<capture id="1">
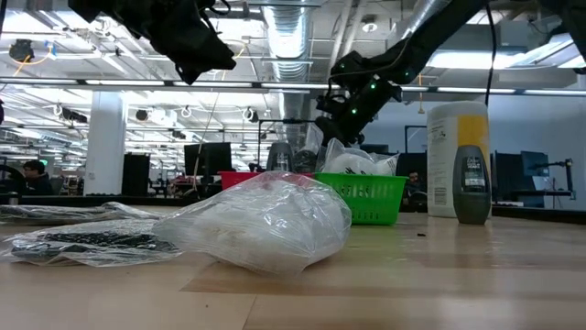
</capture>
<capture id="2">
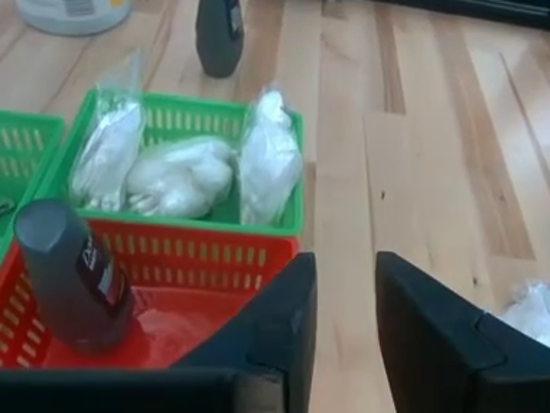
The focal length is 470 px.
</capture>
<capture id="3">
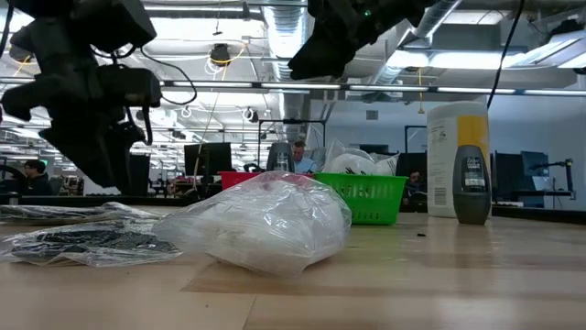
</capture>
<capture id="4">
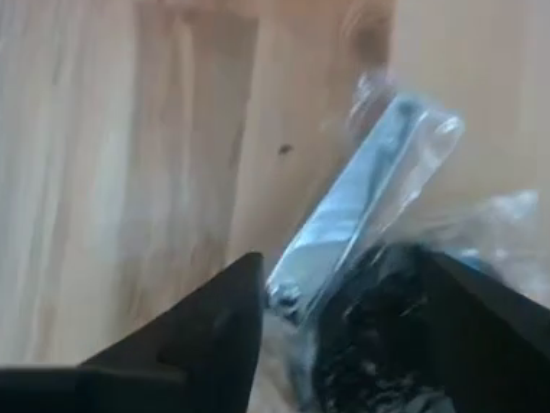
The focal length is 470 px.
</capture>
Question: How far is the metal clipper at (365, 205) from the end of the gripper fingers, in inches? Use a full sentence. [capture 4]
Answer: Measured at the fingertips, my distance to the metal clipper at (365, 205) is 1.2 in.

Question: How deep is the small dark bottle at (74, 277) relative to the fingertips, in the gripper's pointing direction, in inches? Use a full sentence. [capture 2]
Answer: In the gripper's forward direction, the gap from the tips to the small dark bottle at (74, 277) measures 3.3 in.

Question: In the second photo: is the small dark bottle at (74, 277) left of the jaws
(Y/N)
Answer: Y

